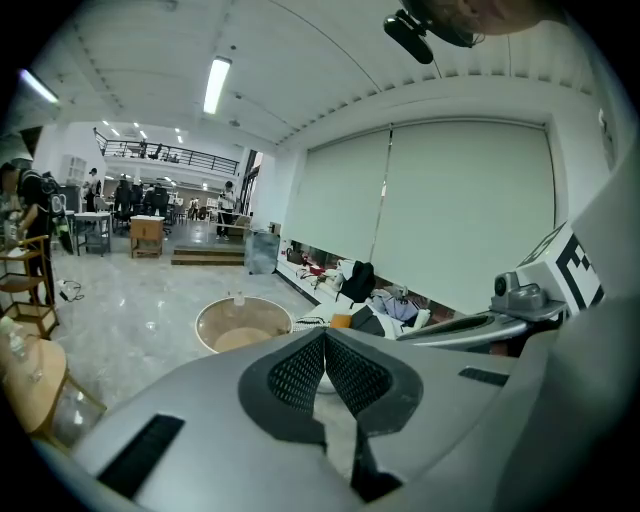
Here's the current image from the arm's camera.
<question>i need the depth for the spot at pixel (300, 246)
Roughly is fine.</question>
<answer>About 289 centimeters.</answer>
<question>Distance of the spot at pixel (316, 321) from the lens? Roughly is fine.</question>
<answer>About 136 centimeters.</answer>
<question>Judging by depth only, is the spot at pixel (275, 253) nearer to the viewer than the spot at pixel (439, 223)? (Y/N)</question>
<answer>N.</answer>
<question>Does the spot at pixel (238, 235) lie beyond 300 centimeters of the camera? (Y/N)</question>
<answer>Y.</answer>
<question>Compare the spot at pixel (259, 245) with the spot at pixel (408, 130): which one is closer to the camera?</question>
<answer>The spot at pixel (408, 130).</answer>
<question>Between the spot at pixel (275, 253) and the spot at pixel (439, 223), what's the distance? Roughly is fine.</question>
<answer>About 260 centimeters.</answer>
